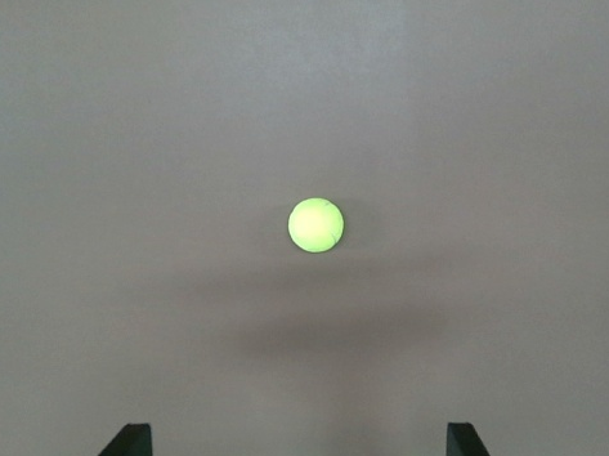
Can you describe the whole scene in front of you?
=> I'm looking at a plain grey surface with a single bright yellow-green ball near the middle. Soft shadows fall across the surface, and the dark tips of my gripper show at the bottom edge.
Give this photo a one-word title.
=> Ball
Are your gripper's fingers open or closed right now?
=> My gripper's fingers are open, with a wide gap between them.
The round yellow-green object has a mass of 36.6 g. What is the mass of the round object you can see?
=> 36.6 g
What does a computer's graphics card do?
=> It processes and renders the images that are shown on the display.
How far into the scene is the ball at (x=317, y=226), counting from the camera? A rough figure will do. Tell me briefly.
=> It's about 59cm away.
